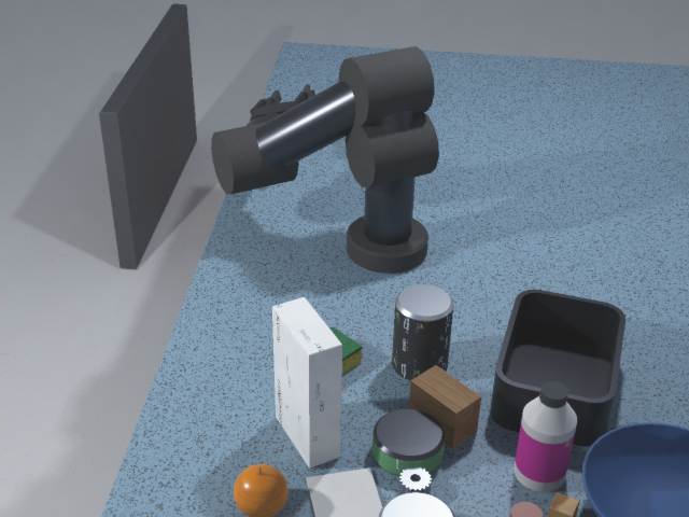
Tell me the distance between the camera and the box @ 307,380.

1.11 m

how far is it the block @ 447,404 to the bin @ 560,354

0.24 m

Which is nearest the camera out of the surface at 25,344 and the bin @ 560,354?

the bin @ 560,354

